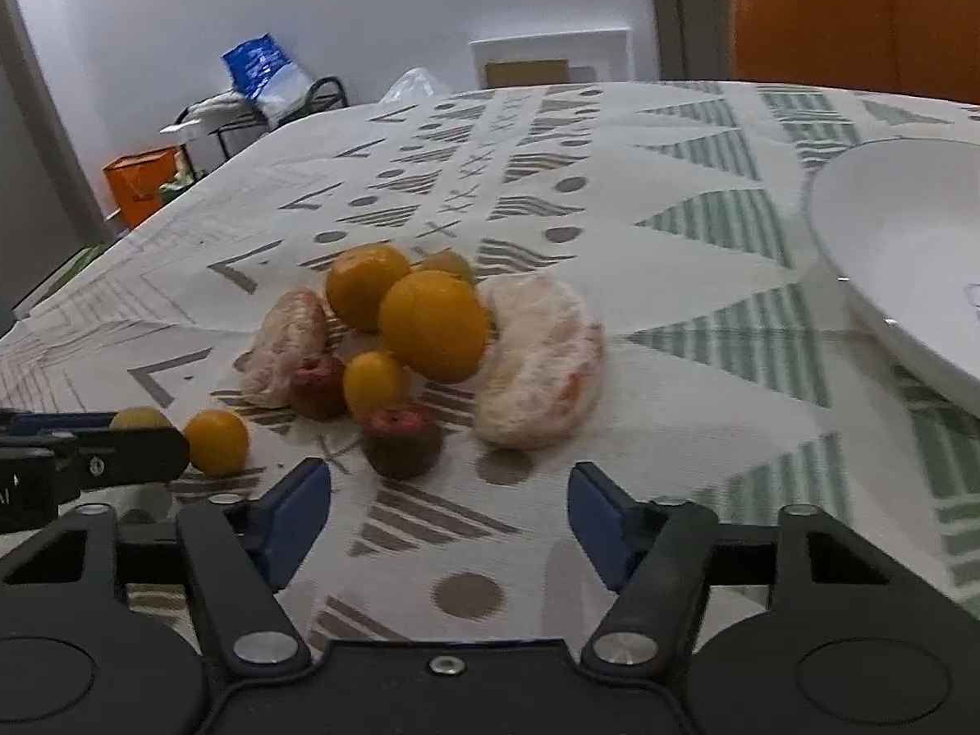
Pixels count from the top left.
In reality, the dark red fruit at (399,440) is 26 millimeters wide.
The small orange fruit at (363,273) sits 253 millimeters from the camera.
